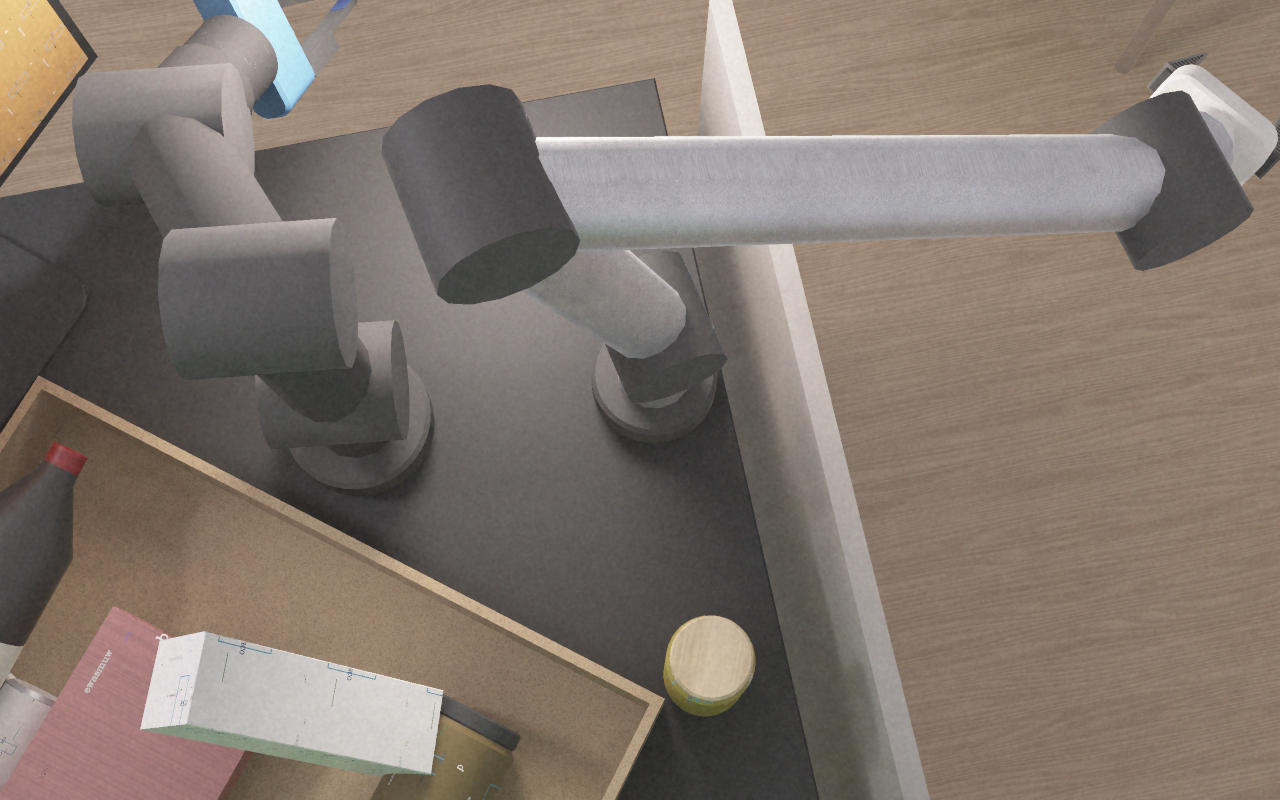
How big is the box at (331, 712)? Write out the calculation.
Physical size ~ 22.0 cm
Opposite edges: (152, 676), (436, 733)
Size in the image = sqrt((436 - 152)**2 + (733 - 676)**2) = 290 px
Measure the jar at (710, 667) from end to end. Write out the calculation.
Physical size ~ 6.8 cm
Opposite edges: (671, 638), (742, 691)
Size in the image = sqrt((742 - 671)**2 + (691 - 638)**2) = 89 px
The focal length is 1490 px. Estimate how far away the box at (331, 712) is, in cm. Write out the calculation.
Depth = focal length * physical size / size in the image = 1490 * 22.0 / 290 = 113.0 cm
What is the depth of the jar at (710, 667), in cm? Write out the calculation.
Depth = focal length * physical size / size in the image = 1490 * 6.8 / 89 = 113.8 cm
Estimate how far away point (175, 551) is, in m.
1.310
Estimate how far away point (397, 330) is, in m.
1.224
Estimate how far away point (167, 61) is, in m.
1.133
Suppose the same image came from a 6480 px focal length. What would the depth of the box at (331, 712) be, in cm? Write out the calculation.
Depth = focal length * physical size / size in the image = 6480 * 22.0 / 290 = 491.6 cm
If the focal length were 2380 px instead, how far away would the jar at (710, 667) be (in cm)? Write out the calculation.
Depth = focal length * physical size / size in the image = 2380 * 6.8 / 89 = 181.8 cm
